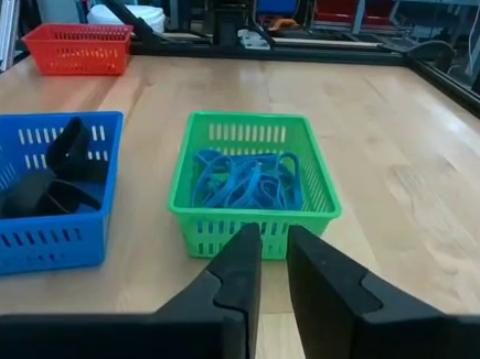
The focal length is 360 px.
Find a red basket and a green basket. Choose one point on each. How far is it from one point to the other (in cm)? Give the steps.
Red basket: pixel (74, 49), depth ≈ 51.6 cm
Green basket: pixel (231, 132), depth ≈ 34.9 cm
Difference across the image ≈ 27.2 cm
Depth difference = 51.6 - 34.9 = 16.7 cm
Straight-line distance = sqrt(difference across the image^2 + depth difference^2) = sqrt(27.2^2 + 16.7^2) = 31.9 cm
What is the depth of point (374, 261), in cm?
26.8
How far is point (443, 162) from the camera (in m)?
0.40
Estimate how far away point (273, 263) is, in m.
0.26
